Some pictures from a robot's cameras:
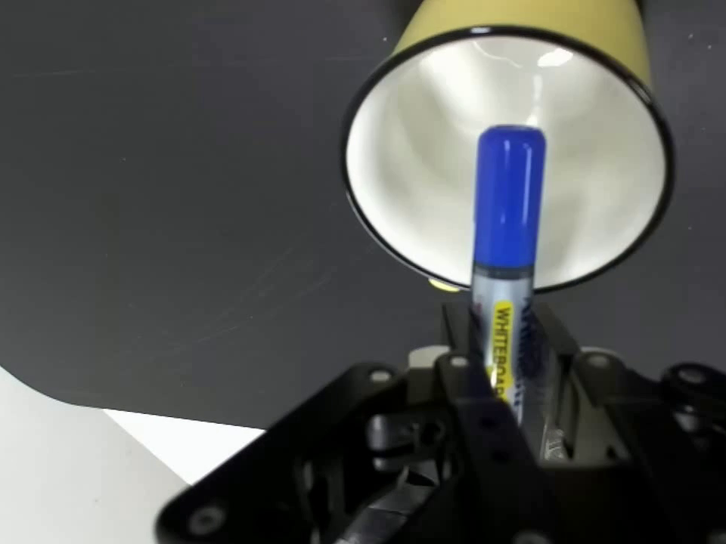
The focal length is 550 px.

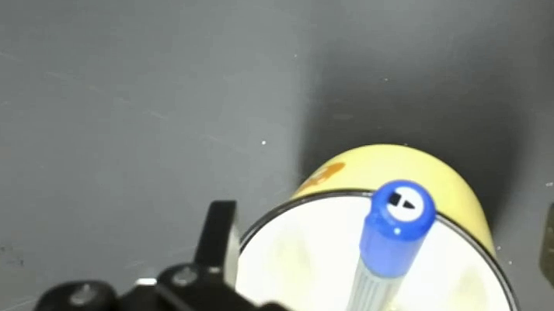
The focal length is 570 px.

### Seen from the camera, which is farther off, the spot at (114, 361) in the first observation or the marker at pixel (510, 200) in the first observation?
The spot at (114, 361) in the first observation.

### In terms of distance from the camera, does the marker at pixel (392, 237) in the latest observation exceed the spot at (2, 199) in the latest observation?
No.

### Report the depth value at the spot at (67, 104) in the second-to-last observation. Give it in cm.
30.6 cm.

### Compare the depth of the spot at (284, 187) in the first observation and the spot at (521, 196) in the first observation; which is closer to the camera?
The spot at (521, 196) in the first observation.

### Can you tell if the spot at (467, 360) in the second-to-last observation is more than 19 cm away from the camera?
No.

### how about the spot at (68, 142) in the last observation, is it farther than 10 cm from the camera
Yes.

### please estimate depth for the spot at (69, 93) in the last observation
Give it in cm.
28.9 cm.

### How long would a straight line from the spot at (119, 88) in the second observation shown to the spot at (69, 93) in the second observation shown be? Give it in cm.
2.8 cm.

